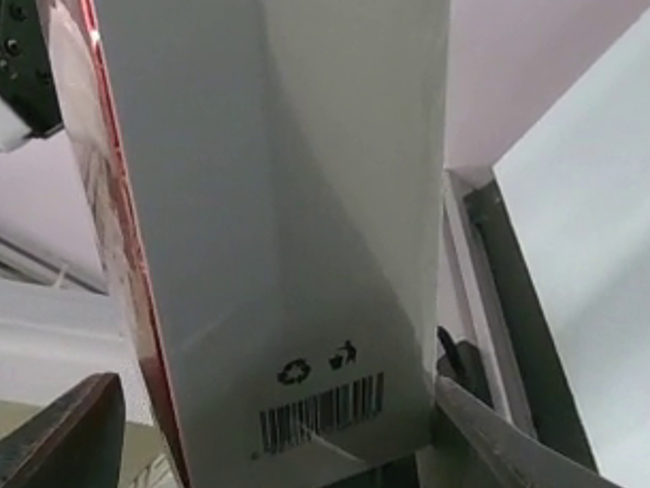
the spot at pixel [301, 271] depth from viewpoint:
10.2 cm
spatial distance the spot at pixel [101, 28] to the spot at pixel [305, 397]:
5.8 cm
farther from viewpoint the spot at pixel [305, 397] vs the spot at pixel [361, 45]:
the spot at pixel [305, 397]
